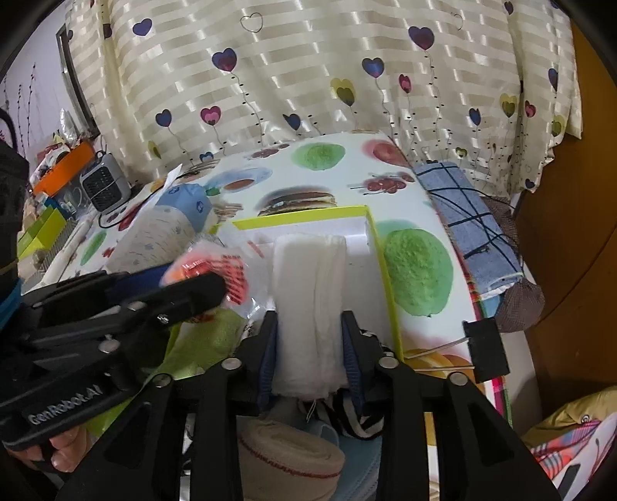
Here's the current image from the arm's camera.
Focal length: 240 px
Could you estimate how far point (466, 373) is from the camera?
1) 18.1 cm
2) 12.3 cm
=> 2) 12.3 cm
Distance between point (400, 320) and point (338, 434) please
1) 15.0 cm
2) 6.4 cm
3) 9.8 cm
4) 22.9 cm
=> 3) 9.8 cm
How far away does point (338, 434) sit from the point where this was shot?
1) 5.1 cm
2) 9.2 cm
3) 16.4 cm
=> 2) 9.2 cm
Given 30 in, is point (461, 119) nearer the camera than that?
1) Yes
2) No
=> 1) Yes
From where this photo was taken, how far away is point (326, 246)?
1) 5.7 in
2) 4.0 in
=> 1) 5.7 in
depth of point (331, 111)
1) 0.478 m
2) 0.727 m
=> 1) 0.478 m
